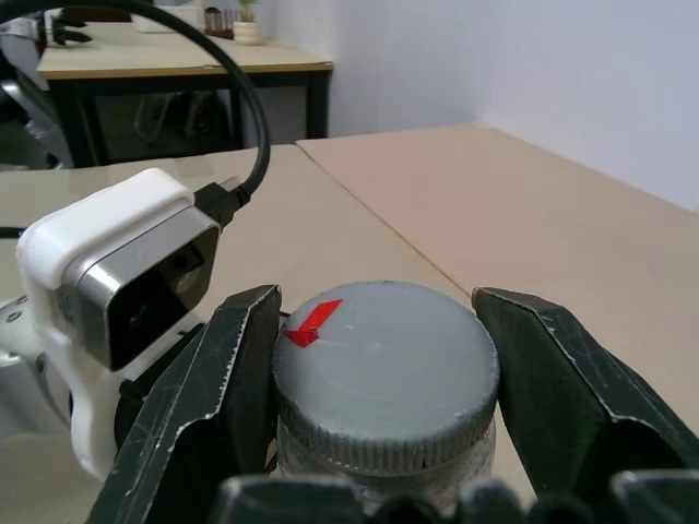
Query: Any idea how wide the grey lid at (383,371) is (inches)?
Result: about 1.7 in
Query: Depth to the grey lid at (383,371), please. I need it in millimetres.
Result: about 80 mm
